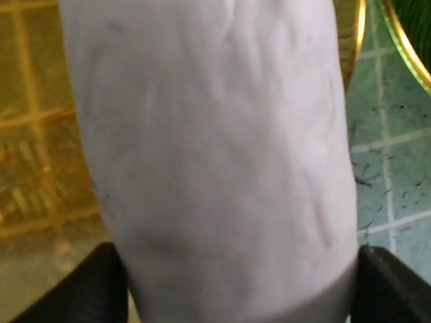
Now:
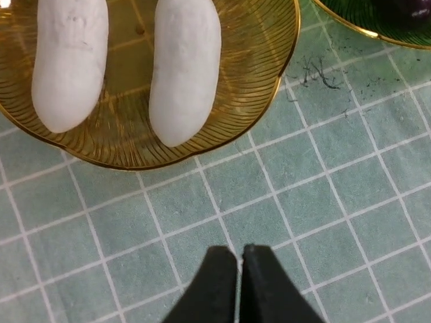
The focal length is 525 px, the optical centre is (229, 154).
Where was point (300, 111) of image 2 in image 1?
hidden
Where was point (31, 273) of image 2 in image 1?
out of view
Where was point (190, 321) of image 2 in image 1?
on the gripper
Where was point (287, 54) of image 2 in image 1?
hidden
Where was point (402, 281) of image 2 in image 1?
out of view
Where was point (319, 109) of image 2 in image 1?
hidden
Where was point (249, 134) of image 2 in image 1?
hidden
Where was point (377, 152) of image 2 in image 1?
hidden
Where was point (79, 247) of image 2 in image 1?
out of view
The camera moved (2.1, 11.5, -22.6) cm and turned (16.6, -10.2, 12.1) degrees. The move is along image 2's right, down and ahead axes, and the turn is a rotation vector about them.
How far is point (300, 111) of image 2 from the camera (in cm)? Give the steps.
In image 1: hidden, so can't triangulate
Depth ≈ 43.3 cm
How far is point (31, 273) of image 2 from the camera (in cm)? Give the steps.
In image 1: out of view, so can't triangulate
Depth ≈ 38.7 cm
